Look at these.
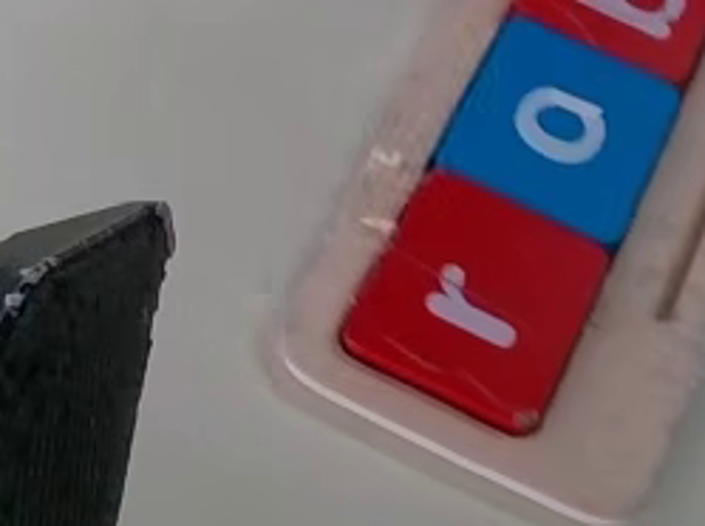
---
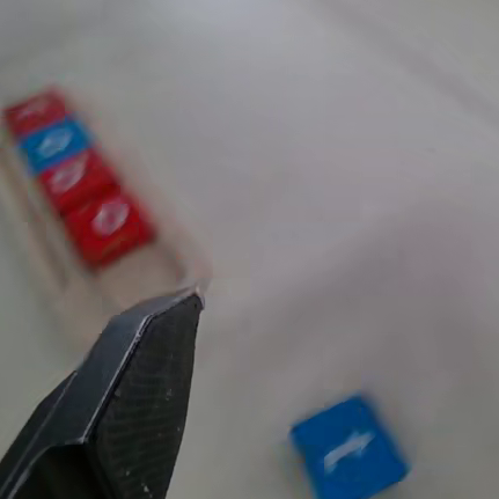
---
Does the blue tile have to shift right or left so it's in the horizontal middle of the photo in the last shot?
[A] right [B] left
[B] left
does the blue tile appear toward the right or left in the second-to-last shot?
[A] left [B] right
[B] right
